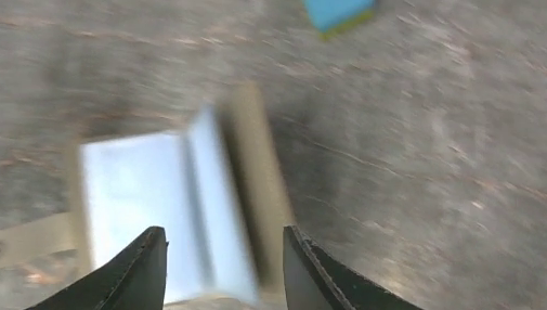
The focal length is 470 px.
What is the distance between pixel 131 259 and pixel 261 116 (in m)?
0.151

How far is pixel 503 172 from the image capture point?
0.254m

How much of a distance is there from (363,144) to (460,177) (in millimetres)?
53

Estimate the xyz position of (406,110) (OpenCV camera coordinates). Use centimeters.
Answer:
(7.2, -2.4, 26.4)

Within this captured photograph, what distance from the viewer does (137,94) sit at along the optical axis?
289mm

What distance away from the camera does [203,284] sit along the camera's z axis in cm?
26.1

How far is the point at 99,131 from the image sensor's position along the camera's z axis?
0.289 m

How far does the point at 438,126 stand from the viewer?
0.261 meters

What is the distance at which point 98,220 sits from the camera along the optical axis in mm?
258

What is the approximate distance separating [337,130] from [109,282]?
0.193 m

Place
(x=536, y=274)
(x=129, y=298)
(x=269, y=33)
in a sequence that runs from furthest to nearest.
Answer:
(x=269, y=33) > (x=536, y=274) > (x=129, y=298)

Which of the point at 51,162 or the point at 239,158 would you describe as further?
the point at 51,162

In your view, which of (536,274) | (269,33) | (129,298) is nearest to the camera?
(129,298)

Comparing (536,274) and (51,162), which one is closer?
(536,274)

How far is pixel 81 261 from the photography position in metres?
0.262

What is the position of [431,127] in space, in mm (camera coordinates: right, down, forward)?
(84, -14, 262)

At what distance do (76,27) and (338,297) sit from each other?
278 millimetres

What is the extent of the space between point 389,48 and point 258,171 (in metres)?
0.101

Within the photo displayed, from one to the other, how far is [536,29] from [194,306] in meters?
0.239

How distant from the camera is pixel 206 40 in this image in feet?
0.938

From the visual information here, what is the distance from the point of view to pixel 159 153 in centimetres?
26.8

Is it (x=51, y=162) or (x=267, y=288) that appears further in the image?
(x=51, y=162)

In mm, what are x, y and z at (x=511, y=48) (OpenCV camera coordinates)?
(124, -55, 260)
